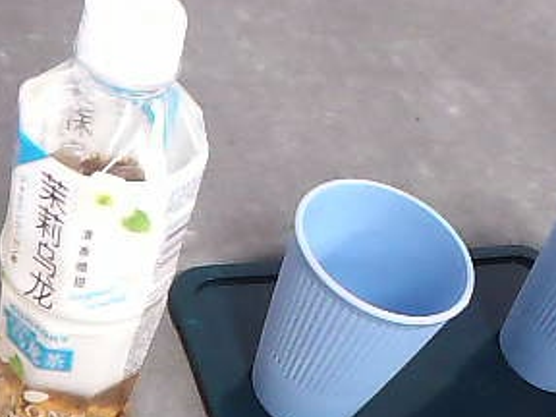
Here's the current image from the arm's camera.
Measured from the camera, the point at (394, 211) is 0.409 meters away.
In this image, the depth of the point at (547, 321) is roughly 0.466 meters.
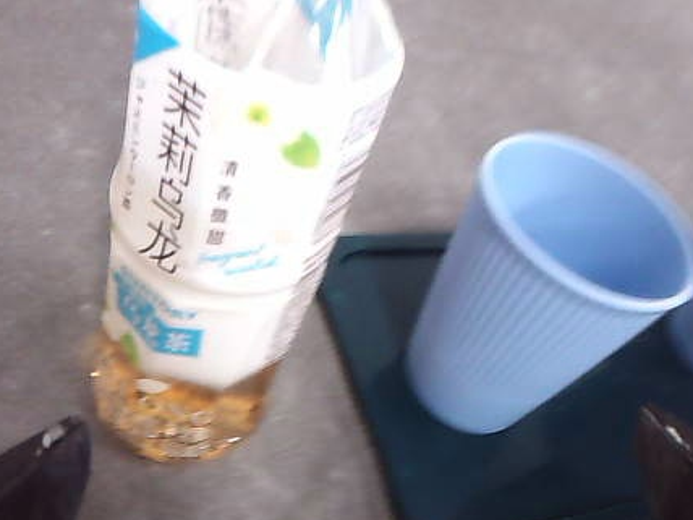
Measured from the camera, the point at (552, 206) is 0.295 meters away.
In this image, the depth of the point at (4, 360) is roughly 0.271 meters.
